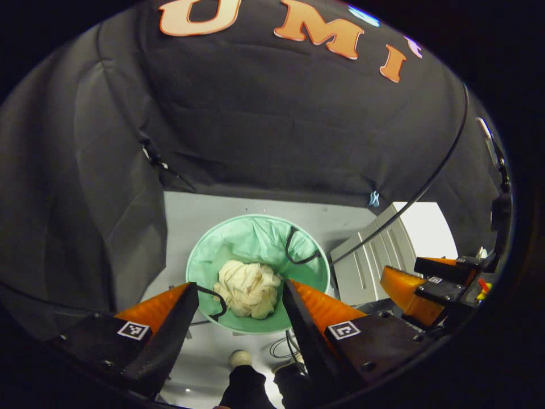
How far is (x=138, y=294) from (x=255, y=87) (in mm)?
1188

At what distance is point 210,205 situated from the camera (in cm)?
108.4

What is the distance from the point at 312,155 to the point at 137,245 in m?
1.019

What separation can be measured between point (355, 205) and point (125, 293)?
156.8 centimetres

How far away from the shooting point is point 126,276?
1.837 feet

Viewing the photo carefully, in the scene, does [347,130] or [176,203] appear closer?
[347,130]

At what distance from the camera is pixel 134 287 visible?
23.36 inches

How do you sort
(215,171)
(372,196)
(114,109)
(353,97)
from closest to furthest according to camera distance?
(114,109)
(353,97)
(215,171)
(372,196)

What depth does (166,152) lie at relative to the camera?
763mm

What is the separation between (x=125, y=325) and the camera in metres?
0.048

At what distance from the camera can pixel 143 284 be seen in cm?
66.5

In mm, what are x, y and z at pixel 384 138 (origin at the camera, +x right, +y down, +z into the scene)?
(628, -399, 795)

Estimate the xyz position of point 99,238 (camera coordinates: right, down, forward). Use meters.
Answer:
(-0.635, 0.146, 0.437)

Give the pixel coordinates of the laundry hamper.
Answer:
(258, 273)

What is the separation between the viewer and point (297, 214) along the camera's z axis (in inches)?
47.09

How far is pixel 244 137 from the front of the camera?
0.770 m

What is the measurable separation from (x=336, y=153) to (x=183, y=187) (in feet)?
3.009

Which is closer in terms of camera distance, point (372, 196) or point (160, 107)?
point (160, 107)
